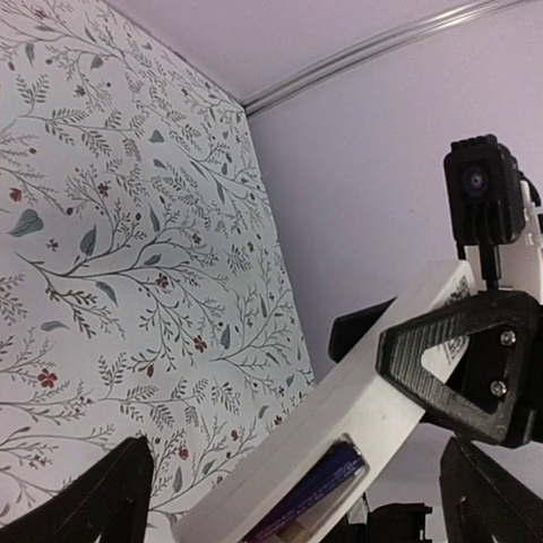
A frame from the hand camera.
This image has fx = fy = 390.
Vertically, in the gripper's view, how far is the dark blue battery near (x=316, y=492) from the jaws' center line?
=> Approximately 1.6 centimeters down.
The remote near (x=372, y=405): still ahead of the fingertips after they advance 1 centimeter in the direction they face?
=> Yes
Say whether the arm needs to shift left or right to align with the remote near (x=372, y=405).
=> That's right.
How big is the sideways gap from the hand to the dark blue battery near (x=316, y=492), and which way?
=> It's 0.6 centimeters to the right.
